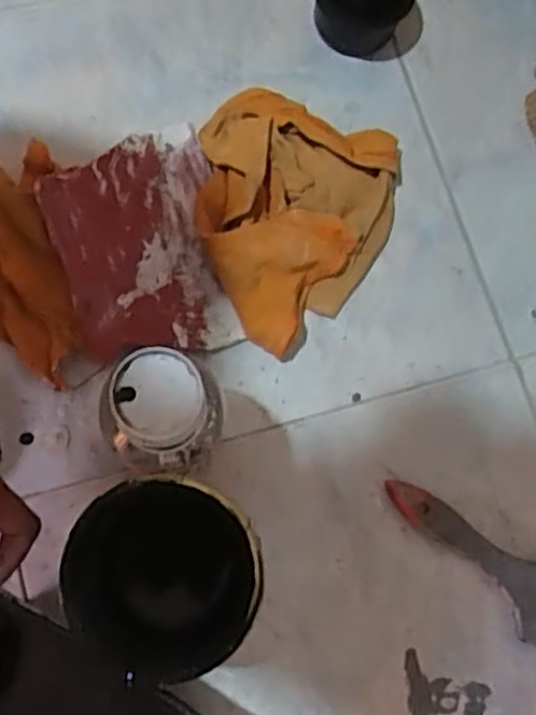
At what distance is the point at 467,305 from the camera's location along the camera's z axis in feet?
1.985

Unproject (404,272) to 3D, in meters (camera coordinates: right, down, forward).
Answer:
(0.108, -0.067, 0.611)

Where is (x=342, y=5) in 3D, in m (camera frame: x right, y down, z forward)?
(0.060, -0.286, 0.619)

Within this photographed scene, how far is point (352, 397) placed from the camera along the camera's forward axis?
0.578 metres

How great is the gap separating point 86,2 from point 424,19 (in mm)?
288

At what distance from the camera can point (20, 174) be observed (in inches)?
22.90

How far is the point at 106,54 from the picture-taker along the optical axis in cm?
62.7

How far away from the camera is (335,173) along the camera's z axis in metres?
0.581

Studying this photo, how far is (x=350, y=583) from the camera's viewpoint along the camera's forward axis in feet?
1.792

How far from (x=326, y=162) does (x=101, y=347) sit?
0.221 metres

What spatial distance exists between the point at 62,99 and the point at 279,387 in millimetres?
295

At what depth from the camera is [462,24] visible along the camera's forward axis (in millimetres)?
664

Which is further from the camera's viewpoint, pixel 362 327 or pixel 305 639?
pixel 362 327

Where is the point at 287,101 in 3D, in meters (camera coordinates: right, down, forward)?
(0.016, -0.206, 0.612)

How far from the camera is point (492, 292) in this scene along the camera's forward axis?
606mm

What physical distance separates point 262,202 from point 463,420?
22.4cm

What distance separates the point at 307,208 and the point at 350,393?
143mm

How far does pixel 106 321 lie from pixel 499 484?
31.5 centimetres

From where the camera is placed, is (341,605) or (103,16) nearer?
(341,605)

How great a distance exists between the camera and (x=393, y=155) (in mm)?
599

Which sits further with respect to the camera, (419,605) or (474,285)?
(474,285)
